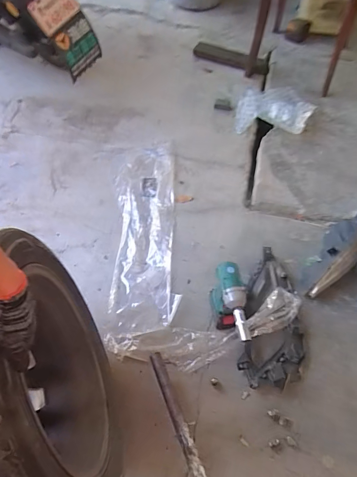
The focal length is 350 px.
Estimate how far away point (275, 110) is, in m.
1.48
